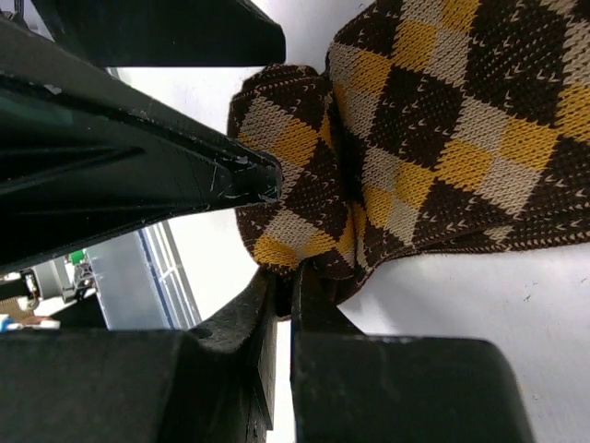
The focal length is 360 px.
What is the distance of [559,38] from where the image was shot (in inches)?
2.98

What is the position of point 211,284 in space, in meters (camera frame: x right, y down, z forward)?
(-0.073, 0.052, 0.289)

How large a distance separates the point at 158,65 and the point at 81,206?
0.065m

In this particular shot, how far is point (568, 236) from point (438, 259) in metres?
0.045

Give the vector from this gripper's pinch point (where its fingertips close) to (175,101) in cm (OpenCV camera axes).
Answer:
(-8.7, -10.5, 11.3)

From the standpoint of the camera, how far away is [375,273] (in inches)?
5.93

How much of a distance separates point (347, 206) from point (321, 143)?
0.023 meters

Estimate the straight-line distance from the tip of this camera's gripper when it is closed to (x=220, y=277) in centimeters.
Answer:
13.6

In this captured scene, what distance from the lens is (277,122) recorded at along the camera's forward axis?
0.109 metres

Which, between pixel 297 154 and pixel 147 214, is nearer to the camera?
pixel 147 214

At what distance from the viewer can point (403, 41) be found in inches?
4.11

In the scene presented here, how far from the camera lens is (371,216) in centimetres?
12.2

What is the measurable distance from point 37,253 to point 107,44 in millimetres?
76

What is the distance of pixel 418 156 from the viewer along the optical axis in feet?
0.342

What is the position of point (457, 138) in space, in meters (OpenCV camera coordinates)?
(0.042, -0.022, 0.097)

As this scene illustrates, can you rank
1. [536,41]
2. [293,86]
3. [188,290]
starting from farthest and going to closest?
1. [188,290]
2. [293,86]
3. [536,41]

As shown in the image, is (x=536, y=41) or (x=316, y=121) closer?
(x=536, y=41)

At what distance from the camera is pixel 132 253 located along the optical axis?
17.48 inches

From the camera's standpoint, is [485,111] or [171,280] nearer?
[485,111]

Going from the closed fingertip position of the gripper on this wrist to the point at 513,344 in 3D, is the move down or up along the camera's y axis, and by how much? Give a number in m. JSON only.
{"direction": "down", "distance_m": 0.021}

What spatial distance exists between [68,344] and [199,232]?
0.257m

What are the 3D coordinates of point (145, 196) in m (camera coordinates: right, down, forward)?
(-0.038, -0.006, 0.087)

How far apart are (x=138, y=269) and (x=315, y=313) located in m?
0.409

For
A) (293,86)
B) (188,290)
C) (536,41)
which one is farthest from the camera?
(188,290)

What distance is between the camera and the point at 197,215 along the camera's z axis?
0.279 m

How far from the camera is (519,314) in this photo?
10.9 cm

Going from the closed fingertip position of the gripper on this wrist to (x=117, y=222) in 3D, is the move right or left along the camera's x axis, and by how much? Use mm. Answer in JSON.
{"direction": "left", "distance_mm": 40}
